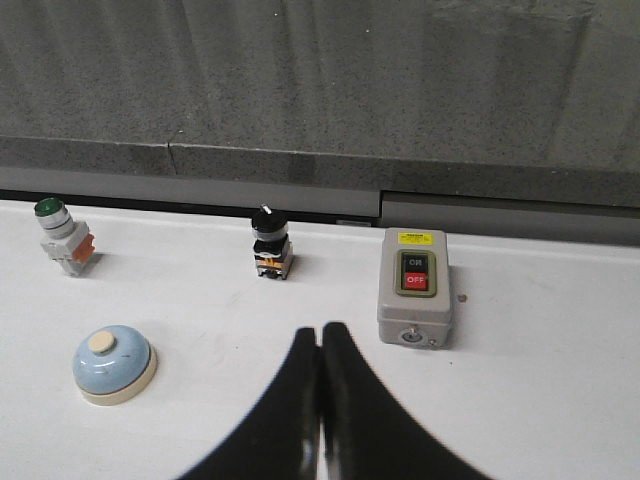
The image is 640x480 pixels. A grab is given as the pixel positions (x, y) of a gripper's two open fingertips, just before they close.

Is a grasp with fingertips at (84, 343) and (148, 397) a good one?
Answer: Yes

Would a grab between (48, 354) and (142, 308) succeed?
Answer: No

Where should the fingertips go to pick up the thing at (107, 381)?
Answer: [[64, 395], [163, 341]]

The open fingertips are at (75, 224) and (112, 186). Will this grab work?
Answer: No

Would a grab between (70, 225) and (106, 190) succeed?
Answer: No

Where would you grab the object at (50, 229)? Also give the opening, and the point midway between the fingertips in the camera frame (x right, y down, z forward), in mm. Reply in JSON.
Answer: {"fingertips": [[36, 244], [84, 218]], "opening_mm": 49, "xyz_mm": [-248, 3, 482]}

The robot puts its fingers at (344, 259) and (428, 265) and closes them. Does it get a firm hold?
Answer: No

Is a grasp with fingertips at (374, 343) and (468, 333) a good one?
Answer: No

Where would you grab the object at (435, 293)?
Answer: [[367, 286], [458, 293]]

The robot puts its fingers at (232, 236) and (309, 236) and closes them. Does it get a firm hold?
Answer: Yes

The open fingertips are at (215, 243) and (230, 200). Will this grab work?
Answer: No

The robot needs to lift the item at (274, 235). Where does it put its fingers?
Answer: [[242, 241], [299, 233]]

